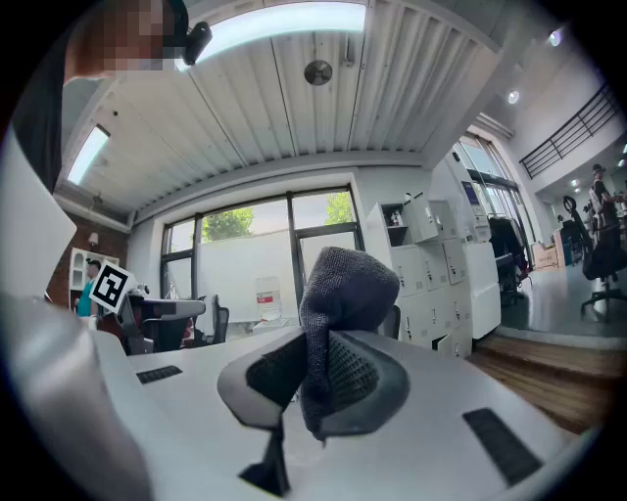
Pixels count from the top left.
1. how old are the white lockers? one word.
unknown
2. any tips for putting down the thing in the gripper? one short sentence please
lower it close to the table before opening the jaws so it doesn't drop in a heap.
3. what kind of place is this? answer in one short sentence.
it looks like a bright indoor workspace with big windows, lockers and office chairs.
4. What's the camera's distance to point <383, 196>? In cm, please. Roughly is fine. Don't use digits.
One hundred ninety-five centimetres
